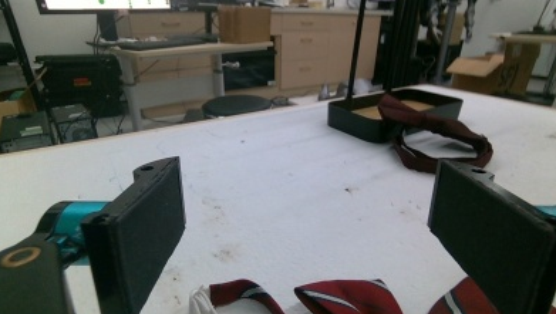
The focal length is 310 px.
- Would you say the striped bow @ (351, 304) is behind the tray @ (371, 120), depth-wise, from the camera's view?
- No.
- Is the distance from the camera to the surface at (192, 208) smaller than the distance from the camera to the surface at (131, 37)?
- Yes.
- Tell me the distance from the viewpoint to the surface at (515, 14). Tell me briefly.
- 425.7 cm.
